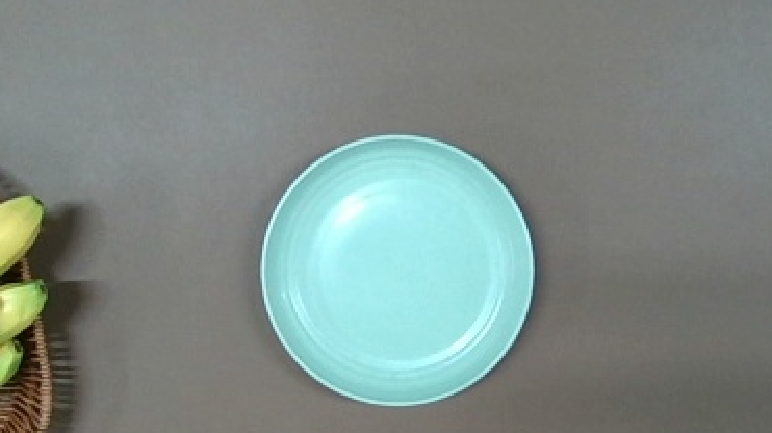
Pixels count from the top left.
Q1. For my lab report, what is the width of the mint-green plate @ [396, 259]? Answer in a sentence.
A1. The real-world width of the mint-green plate @ [396, 259] is close to 7.8 inches.

